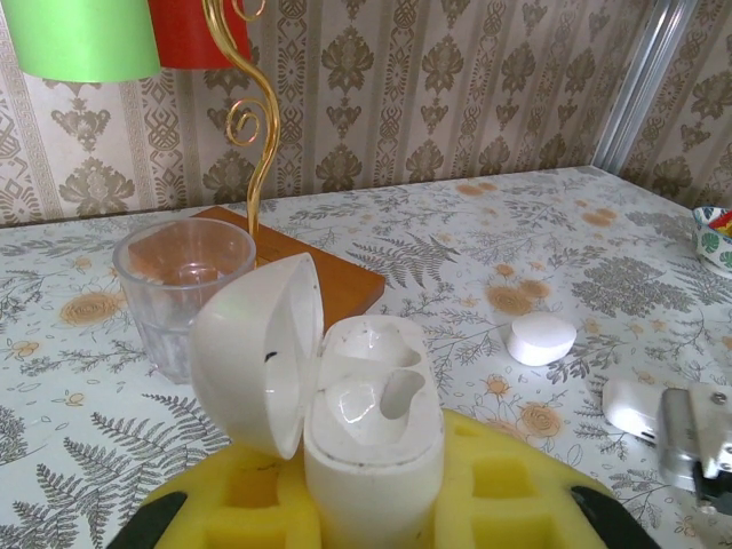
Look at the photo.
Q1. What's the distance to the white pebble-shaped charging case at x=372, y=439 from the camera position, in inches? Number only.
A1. 2.4

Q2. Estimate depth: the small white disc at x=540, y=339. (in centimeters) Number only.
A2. 35.1

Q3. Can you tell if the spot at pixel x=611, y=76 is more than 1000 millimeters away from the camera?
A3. Nope

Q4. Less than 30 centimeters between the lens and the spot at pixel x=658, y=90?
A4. Nope

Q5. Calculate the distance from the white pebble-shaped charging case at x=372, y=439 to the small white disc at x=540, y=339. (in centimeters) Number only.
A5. 32.1

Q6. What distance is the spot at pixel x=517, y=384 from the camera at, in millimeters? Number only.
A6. 342

